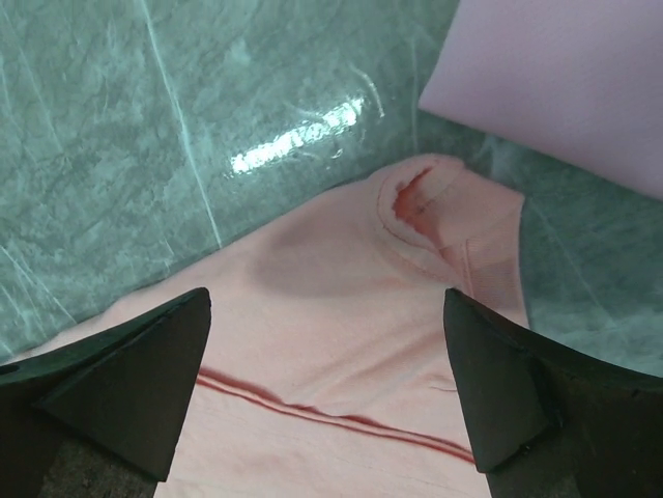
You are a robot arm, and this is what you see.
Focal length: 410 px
[INFO] distance, fingertips to the lighter pink tee at column 325, row 396: 70 millimeters
